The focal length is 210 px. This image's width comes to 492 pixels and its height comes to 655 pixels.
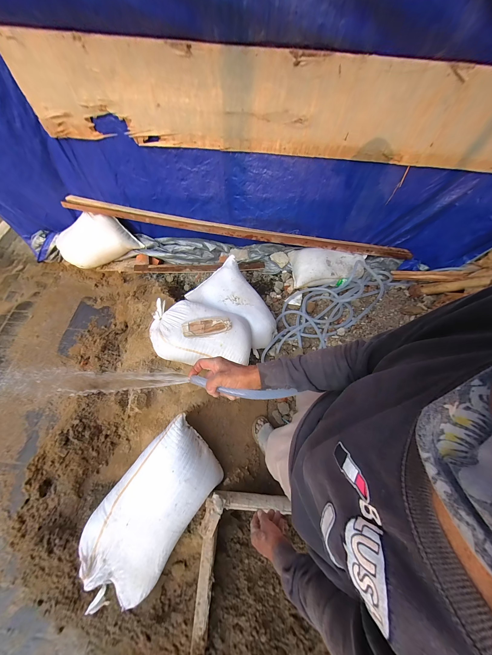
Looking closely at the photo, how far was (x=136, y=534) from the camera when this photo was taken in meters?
0.770

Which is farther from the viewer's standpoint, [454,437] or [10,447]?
[10,447]

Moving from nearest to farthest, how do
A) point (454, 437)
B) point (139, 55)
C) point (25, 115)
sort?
point (454, 437), point (139, 55), point (25, 115)

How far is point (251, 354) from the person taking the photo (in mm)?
1355

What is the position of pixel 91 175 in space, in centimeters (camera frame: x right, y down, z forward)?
(-93.9, -92.3, 129.1)

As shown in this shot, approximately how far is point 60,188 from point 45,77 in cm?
57.2

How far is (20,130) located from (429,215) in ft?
7.782

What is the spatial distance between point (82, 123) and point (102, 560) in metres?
1.940

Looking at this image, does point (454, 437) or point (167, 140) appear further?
point (167, 140)

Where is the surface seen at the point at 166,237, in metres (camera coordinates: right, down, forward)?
(-0.613, -0.690, 1.637)

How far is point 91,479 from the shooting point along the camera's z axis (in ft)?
3.160

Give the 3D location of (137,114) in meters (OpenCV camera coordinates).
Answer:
(-0.516, -1.016, 1.013)

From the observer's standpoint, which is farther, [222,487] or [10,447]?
[10,447]

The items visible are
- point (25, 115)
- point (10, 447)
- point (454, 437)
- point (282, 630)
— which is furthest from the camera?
point (10, 447)

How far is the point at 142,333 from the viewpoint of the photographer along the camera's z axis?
1.121m

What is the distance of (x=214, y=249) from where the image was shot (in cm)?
165.8

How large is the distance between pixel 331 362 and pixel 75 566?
1290mm

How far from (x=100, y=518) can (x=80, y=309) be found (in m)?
1.383

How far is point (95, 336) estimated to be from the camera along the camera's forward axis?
1.484 meters

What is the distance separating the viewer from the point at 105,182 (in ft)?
4.348

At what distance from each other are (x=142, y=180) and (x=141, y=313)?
2.675 ft

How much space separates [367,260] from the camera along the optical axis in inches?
63.35

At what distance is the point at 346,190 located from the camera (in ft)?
4.212
